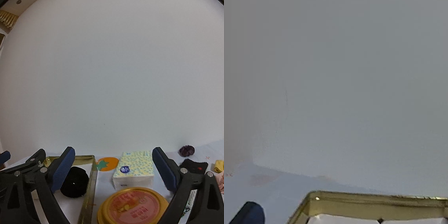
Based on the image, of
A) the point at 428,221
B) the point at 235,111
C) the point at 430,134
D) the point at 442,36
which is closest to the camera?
the point at 428,221

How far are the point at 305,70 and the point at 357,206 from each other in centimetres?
24.9

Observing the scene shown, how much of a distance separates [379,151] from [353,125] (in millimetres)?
62

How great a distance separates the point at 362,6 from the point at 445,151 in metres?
0.266

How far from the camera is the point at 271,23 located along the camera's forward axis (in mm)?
439

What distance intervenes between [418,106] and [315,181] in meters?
0.230

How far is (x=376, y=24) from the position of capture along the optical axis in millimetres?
359

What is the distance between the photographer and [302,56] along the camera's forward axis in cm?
42.4

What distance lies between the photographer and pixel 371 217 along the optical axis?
0.292 meters

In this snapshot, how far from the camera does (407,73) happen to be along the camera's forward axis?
1.160 feet

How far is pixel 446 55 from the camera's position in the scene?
0.323 meters

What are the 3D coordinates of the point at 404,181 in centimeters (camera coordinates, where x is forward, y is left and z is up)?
(38.4, -11.3, -11.6)

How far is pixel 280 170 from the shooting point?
488mm

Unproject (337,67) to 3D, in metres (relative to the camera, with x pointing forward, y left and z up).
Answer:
(0.399, -0.001, 0.074)

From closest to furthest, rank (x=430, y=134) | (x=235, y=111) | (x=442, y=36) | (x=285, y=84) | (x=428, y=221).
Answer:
(x=428, y=221) → (x=442, y=36) → (x=430, y=134) → (x=285, y=84) → (x=235, y=111)

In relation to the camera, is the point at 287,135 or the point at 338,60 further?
the point at 287,135

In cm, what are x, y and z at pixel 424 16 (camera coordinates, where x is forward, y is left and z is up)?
(32.6, -12.8, 14.6)

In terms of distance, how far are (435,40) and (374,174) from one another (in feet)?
0.793

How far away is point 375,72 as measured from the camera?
0.374m

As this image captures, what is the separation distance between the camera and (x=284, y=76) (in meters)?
0.446

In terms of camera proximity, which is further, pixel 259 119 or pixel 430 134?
pixel 259 119

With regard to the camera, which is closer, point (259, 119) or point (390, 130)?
point (390, 130)

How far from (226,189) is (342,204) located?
0.229 meters
